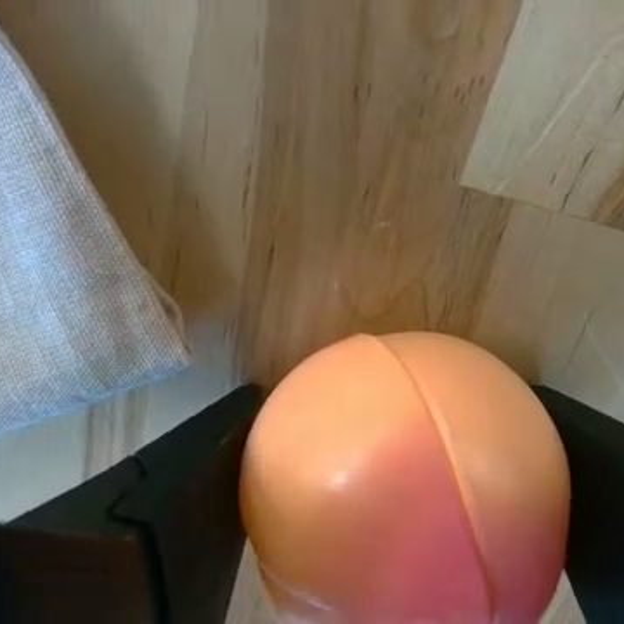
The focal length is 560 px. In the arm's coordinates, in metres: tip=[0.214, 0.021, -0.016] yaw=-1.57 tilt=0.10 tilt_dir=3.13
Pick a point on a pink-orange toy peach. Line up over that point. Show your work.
Pink-orange toy peach: pixel (404, 477)
Spot straight below the gripper: (405, 417)
Error right in the picture ≈ -0.003 m
Error up in the picture ≈ 0.014 m, ignoring height (the point only appears below the landing spot because of the viewpoint)
Picture right, in the arm's axes = (cos(yaw), sin(yaw)) = (cos(-1.57), sin(-1.57)) = (0.001, -1.000)
Picture up, in the arm's axes = (-sin(yaw), cos(yaw)) = (1.000, 0.001)
Move = error right · picture right + error up · picture up = -0.003 · (0.001, -1.000) + 0.014 · (1.000, 0.001) = (0.014, 0.003) m
New position = tip + move = (0.214, 0.021) + (0.014, 0.003) = (0.228, 0.024) m
Distance to move = √(0.014² + 0.003²) = 0.014 m
Lined up to begin with (within 0.02 m)? 0.014 < 0.02, so yes
